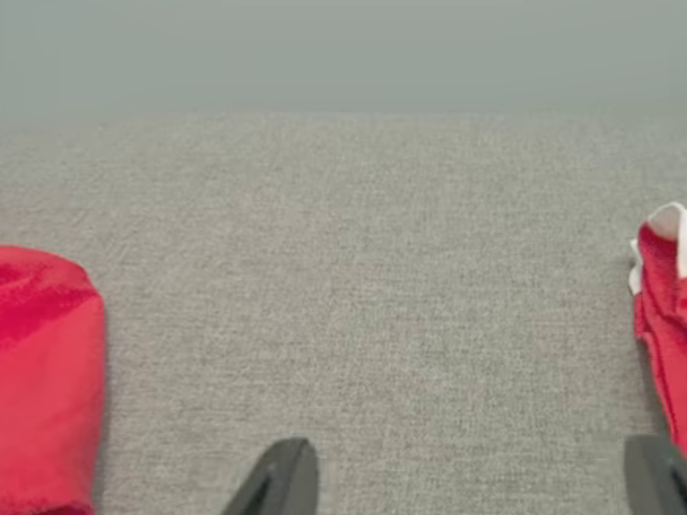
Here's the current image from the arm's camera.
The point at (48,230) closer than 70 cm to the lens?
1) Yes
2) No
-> 1
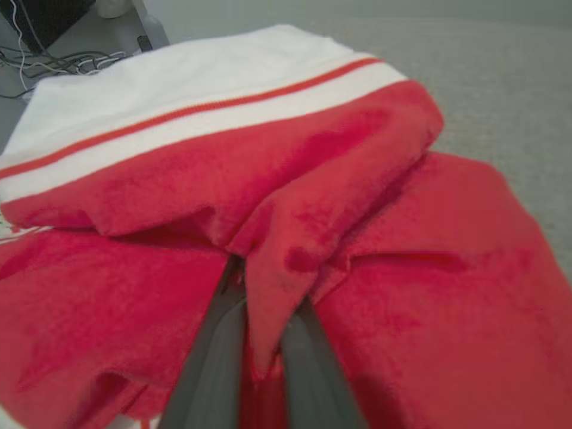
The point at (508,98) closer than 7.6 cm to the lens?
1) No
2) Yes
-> 1
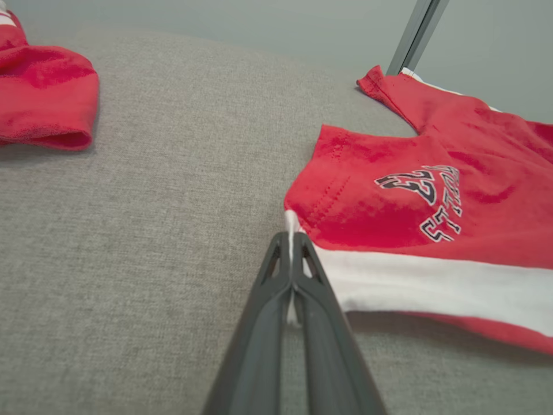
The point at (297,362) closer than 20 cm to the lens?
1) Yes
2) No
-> 1
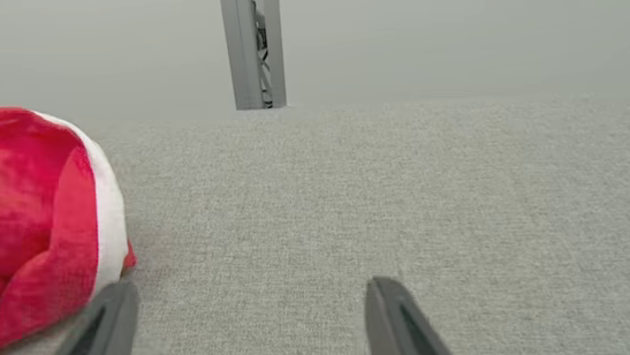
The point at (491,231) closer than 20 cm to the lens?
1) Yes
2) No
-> 2
